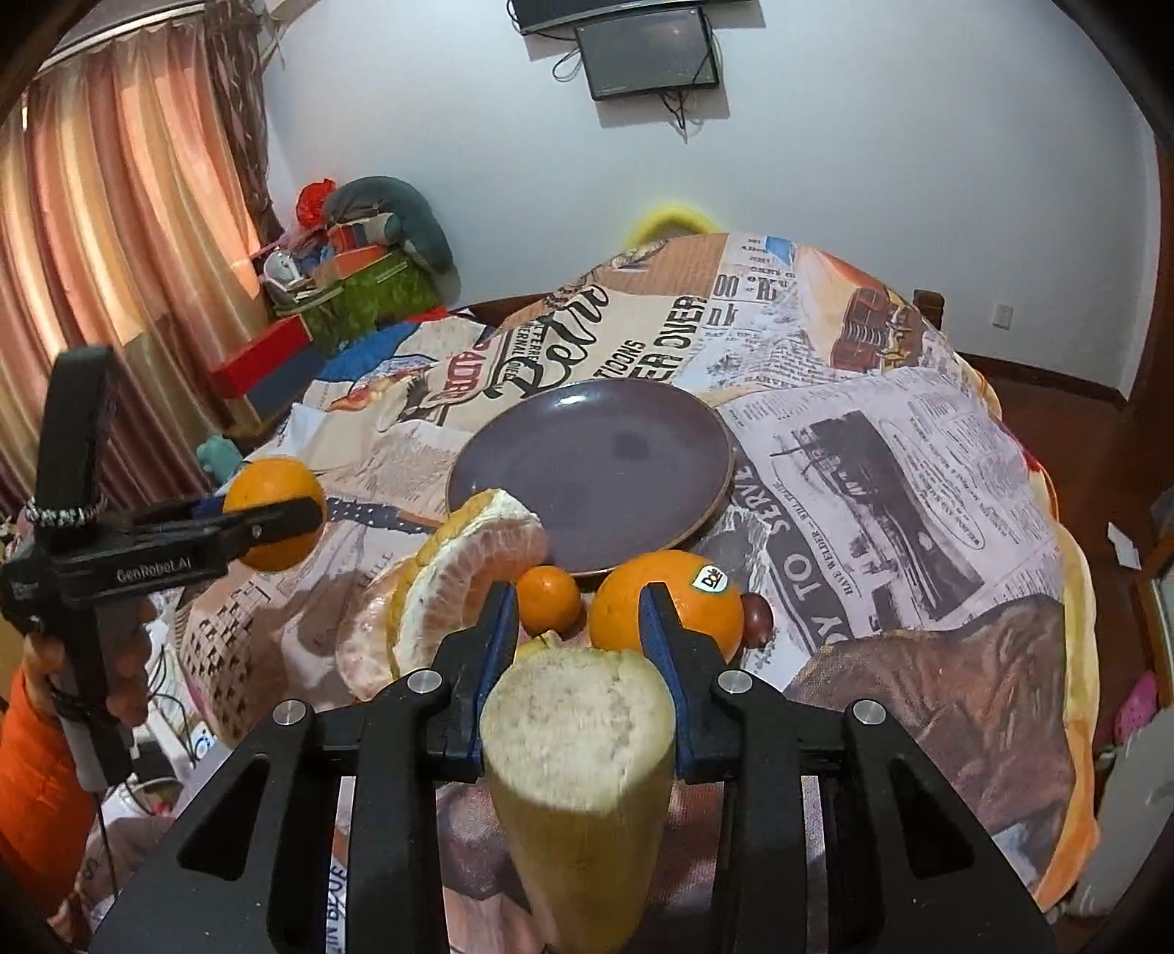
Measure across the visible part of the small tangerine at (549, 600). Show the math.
True span ≈ 3.2 cm
Edges: (546, 565), (552, 629)
Apparent span = √((552 − 546)² + (629 − 565)²) = 64 px
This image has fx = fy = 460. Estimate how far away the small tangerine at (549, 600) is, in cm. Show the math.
Depth = focal length × true span ÷ apparent span = 460 × 3.2 ÷ 64 = 23.0 cm
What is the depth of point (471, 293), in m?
1.729
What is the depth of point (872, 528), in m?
0.225
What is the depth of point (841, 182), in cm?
98.8
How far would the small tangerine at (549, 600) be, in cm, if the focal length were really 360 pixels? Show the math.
Depth = focal length × true span ÷ apparent span = 360 × 3.2 ÷ 64 = 18.0 cm
